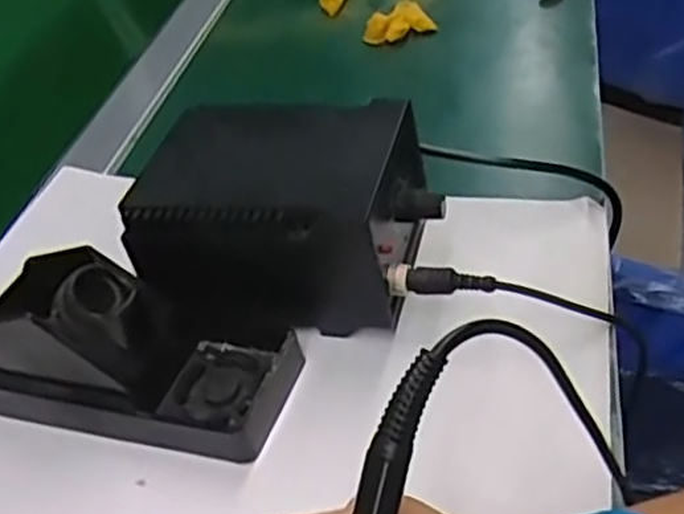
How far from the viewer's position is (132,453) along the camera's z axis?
1.436ft

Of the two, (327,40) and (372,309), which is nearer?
(372,309)

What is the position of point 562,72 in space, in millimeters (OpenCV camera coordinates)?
(184, -154, 655)

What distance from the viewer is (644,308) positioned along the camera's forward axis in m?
0.800

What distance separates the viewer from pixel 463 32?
28.31 inches

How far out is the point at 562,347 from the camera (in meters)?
0.458

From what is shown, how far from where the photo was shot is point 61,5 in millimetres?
1470

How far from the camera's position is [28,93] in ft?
5.161

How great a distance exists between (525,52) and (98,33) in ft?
3.398

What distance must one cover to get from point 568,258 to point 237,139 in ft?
0.725

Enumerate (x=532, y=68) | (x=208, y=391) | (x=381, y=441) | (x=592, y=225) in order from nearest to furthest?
(x=381, y=441), (x=208, y=391), (x=592, y=225), (x=532, y=68)

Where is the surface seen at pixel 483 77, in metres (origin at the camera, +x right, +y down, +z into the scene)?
(0.120, -0.152, 0.676)

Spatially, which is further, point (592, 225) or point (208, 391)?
point (592, 225)

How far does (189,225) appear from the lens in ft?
1.445

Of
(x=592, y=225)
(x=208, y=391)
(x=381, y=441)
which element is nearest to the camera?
(x=381, y=441)

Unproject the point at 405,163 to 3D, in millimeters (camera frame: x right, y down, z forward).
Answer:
(39, -57, 495)

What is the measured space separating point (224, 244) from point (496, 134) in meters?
0.290

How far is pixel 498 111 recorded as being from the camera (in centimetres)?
65.0

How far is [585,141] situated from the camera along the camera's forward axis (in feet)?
1.928

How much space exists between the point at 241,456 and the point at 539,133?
1.160ft

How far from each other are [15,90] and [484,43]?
3.642ft

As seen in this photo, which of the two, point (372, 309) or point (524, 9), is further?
point (524, 9)

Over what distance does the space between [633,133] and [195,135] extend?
3.167 feet
